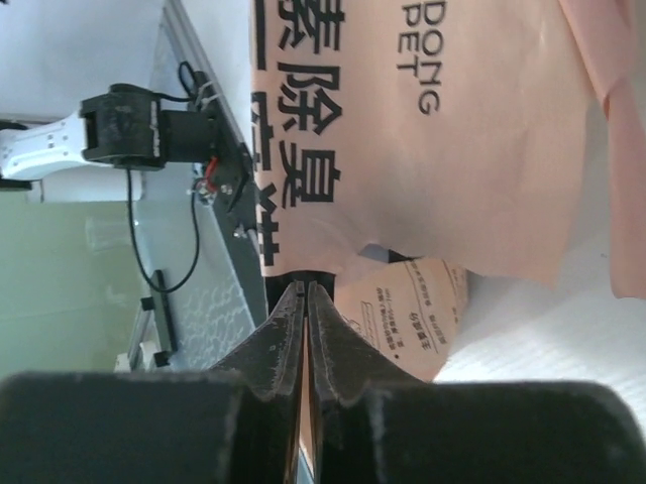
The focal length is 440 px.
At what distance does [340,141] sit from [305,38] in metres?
0.032

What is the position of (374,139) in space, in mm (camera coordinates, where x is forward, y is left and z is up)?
(142, -17, 33)

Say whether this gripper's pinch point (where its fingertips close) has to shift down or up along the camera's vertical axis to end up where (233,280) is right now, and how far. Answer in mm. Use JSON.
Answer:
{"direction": "down", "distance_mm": 31}

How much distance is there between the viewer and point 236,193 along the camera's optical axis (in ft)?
1.647

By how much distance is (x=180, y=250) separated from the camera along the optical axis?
71.2 cm

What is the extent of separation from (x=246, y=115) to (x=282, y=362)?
1.451 feet

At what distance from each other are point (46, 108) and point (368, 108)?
0.818m

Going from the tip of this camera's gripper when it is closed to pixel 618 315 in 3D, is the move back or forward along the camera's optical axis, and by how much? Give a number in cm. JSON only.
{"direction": "forward", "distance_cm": 4.9}

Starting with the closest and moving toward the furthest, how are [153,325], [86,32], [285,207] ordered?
[285,207]
[86,32]
[153,325]

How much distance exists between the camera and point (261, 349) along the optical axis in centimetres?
9.0

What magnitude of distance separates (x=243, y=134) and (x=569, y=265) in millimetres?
377

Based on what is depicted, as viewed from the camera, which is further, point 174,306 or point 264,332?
point 174,306

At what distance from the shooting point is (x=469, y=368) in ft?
0.872

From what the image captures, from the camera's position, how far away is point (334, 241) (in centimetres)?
14.7

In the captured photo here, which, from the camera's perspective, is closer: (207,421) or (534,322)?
(207,421)

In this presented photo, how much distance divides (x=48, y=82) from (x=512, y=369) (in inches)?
32.13

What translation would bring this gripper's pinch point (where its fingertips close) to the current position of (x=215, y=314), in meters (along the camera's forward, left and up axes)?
(0.449, 0.143, -0.083)

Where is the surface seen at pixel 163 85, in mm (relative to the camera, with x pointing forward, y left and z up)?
(729, 272, 267)

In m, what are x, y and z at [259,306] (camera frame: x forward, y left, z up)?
(0.483, 0.071, -0.071)

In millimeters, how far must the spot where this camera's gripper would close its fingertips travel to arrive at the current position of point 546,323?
144

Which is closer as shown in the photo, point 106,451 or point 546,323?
point 106,451

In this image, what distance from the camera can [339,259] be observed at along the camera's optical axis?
0.485ft

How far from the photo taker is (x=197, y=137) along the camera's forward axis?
51.2cm

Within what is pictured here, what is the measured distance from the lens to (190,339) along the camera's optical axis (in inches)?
27.52

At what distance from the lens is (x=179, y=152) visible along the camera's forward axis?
1.667 feet

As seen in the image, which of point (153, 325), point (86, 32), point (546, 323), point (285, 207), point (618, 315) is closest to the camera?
point (285, 207)

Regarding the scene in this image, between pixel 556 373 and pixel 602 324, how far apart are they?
3.6cm
